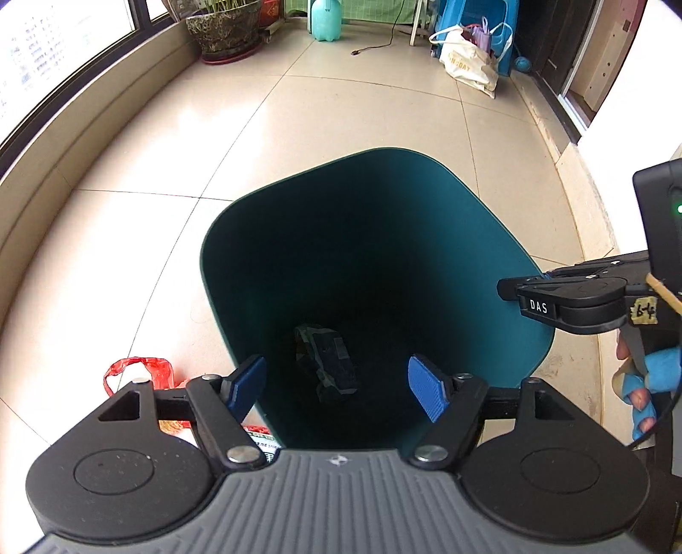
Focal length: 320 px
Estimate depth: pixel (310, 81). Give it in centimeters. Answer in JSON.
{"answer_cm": 85.1}
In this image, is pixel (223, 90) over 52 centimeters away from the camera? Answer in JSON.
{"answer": true}
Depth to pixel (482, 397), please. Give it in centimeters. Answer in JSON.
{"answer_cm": 8.3}
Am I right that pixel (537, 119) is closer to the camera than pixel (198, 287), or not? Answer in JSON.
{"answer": false}
